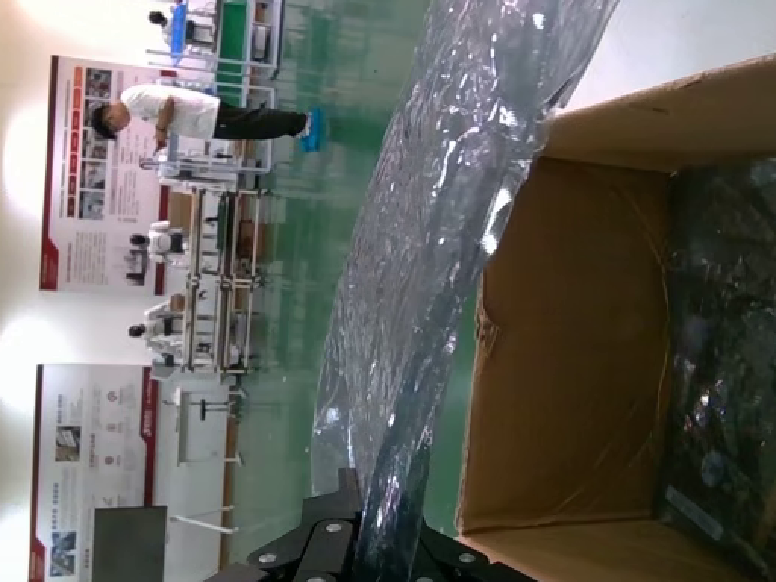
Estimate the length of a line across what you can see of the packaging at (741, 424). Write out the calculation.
True size ≈ 21.8 cm
Opposite edges: (741, 164), (741, 566)
Size in the image = 566 - 164 = 402 px
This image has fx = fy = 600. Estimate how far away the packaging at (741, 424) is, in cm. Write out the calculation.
Distance from the camera = focal length * true size / size in the image = 600 * 21.8 / 402 = 32.5 cm
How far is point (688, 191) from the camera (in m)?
0.359
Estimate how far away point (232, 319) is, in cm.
602.0
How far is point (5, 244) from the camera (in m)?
6.034
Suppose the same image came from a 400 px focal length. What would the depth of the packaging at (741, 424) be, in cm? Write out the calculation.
Distance from the camera = focal length * true size / size in the image = 400 * 21.8 / 402 = 21.7 cm
